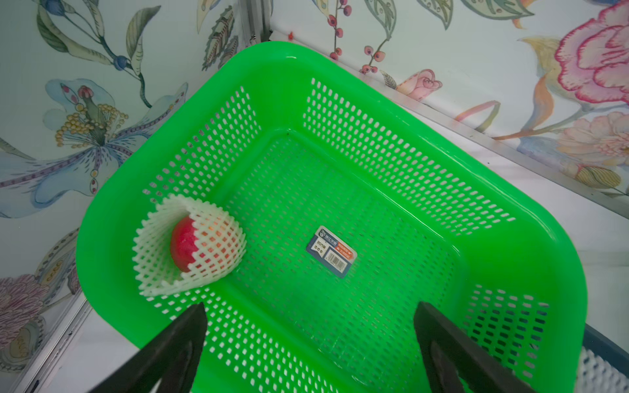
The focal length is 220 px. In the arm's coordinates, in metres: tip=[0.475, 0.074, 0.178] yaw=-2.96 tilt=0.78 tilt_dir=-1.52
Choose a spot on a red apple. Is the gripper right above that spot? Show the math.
Red apple: at (182, 240)
Going straight down, the gripper lands at: (293, 284)
Error right in the picture: about -0.099 m
Error up in the picture: about 0.038 m
Picture right, in the arm's axes = (cos(yaw), sin(yaw)) = (cos(-2.96), sin(-2.96)) = (-0.984, -0.181)
Picture up, in the arm's axes = (-sin(yaw), cos(yaw)) = (0.181, -0.984)
Move = error right * picture right + error up * picture up = -0.099 * (-0.984, -0.181) + 0.038 * (0.181, -0.984) = (0.104, -0.019) m
New position = tip + move = (0.475, 0.074) + (0.104, -0.019) = (0.579, 0.055) m
Length of the move = sqrt(0.104^2 + (-0.019)^2) = 0.106 m
Lined up (within 0.02 m)? 0.106 >= 0.02, so no
